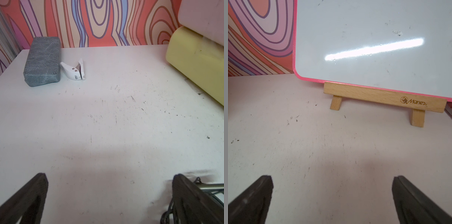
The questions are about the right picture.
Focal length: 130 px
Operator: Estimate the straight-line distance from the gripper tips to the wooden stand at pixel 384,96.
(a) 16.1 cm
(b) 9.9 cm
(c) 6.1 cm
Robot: (a)
